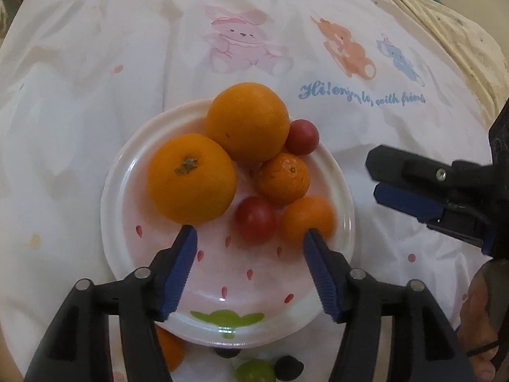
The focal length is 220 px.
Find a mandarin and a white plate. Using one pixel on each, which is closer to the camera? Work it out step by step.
Mandarin: pixel (283, 177), depth ≈ 16.1 cm
White plate: pixel (114, 231), depth ≈ 12.3 cm
Comparison: 12.3 < 16.1
Answer: white plate
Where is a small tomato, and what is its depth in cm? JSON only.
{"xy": [302, 136], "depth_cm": 17.0}
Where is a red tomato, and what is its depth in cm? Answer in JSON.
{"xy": [255, 219], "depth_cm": 14.8}
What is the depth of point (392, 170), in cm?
8.6
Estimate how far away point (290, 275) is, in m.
0.160
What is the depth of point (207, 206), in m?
0.133
